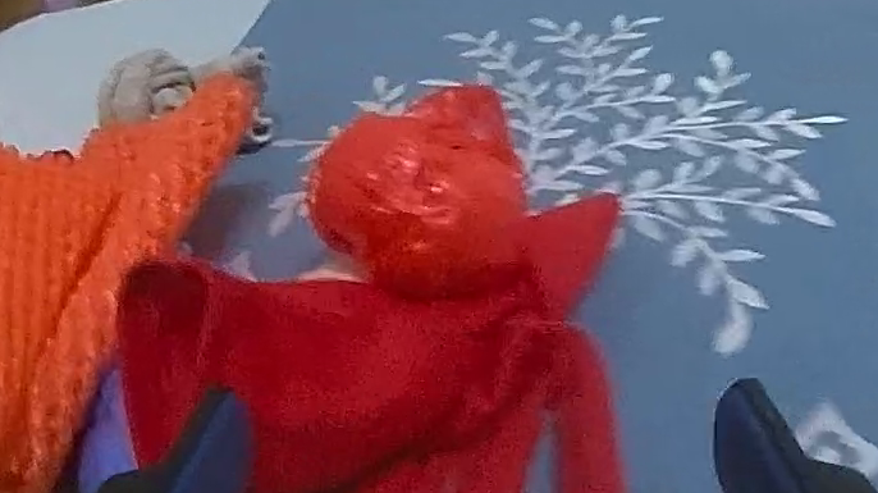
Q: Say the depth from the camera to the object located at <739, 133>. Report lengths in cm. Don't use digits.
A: Twenty-seven centimetres
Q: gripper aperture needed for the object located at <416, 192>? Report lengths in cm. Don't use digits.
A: Five centimetres
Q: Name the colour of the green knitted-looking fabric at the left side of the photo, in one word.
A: Orange
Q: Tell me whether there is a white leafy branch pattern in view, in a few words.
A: Yes, there is.
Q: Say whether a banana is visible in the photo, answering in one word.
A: No
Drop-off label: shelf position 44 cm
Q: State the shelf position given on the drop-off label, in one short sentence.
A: The shelf position is 44 cm.
